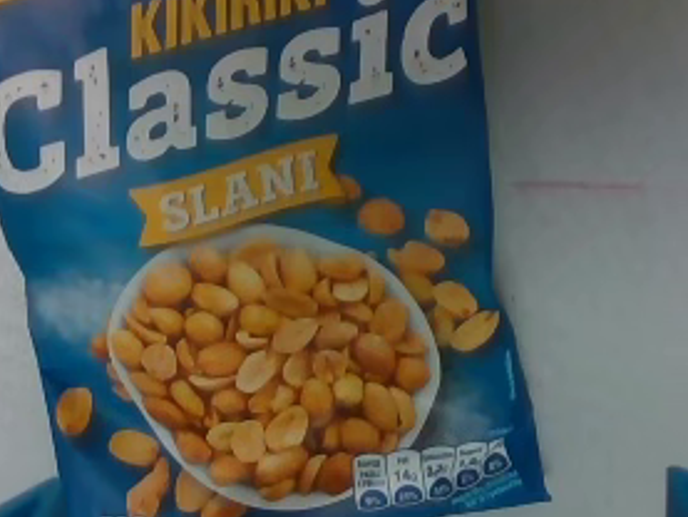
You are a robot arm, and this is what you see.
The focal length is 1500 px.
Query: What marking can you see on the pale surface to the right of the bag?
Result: A thin reddish line
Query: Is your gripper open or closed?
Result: Can't tell from this view
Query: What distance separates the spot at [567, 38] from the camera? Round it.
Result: 40 centimetres
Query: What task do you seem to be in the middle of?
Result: Unclear; perhaps handling a snack bag
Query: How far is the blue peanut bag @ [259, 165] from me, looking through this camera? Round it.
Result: 38 centimetres
